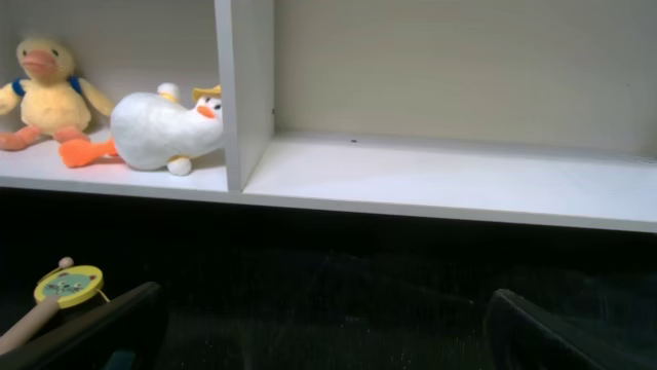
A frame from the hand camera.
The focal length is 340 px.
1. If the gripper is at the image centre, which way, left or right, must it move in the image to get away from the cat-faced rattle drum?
right
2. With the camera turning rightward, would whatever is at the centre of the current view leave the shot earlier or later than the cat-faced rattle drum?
later
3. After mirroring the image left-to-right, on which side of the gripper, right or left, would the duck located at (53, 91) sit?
right
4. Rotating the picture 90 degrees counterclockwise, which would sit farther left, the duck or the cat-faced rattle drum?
the duck
